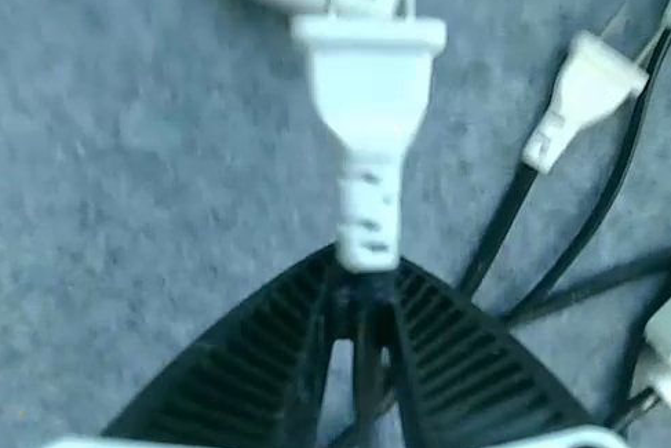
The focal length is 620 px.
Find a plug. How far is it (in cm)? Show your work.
Pixel: (368, 62)
Edges: (361, 272), (368, 18)
Span in the image = sqrt((368 - 361)**2 + (272 - 18)**2) = 254 px
Real span ~ 4.5 cm
Depth = focal length * real span / span in the image = 620 * 4.5 / 254 = 11.0 cm
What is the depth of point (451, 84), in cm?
18.3
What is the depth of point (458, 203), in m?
0.183
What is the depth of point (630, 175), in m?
0.184
